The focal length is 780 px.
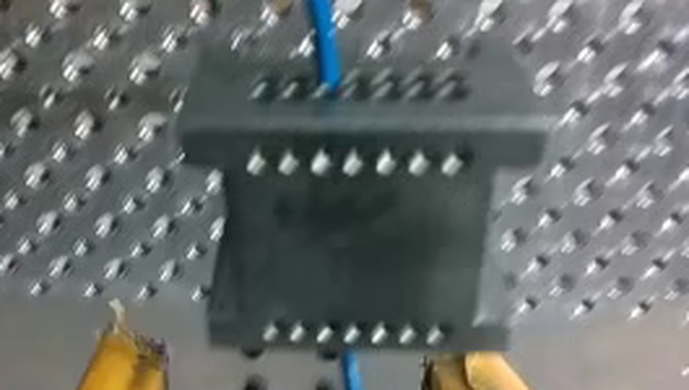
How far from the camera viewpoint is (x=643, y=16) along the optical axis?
0.231m

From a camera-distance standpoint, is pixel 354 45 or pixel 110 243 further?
pixel 110 243

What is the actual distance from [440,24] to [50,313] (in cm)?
17.8

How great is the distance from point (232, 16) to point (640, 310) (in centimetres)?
18.2

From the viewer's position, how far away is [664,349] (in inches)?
11.99

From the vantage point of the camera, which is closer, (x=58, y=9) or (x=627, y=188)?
(x=58, y=9)

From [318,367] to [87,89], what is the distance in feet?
0.461

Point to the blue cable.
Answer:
[318, 3]

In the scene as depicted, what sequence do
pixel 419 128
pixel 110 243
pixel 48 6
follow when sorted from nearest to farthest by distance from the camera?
pixel 419 128
pixel 48 6
pixel 110 243

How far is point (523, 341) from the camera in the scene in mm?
301

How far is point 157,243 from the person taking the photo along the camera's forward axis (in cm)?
27.2

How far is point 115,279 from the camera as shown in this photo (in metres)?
0.281

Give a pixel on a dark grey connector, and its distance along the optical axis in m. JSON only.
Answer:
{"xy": [357, 214], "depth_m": 0.105}

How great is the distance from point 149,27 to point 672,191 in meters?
0.172

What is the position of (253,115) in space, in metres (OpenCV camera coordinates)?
(-0.011, -0.010, 0.098)

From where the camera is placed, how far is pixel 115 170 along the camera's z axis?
0.835 feet

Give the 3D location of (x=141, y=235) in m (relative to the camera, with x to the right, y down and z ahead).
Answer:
(-0.071, 0.014, 0.270)

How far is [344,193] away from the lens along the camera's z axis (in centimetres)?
10.3

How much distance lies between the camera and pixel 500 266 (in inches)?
11.03
